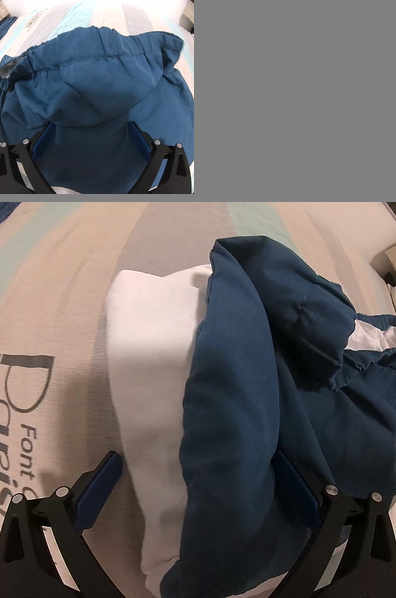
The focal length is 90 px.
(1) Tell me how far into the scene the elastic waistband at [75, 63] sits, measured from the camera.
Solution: 101 mm.
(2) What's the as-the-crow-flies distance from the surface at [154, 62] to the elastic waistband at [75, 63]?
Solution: 111 mm.
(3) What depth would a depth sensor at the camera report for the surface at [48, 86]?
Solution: 112 mm.
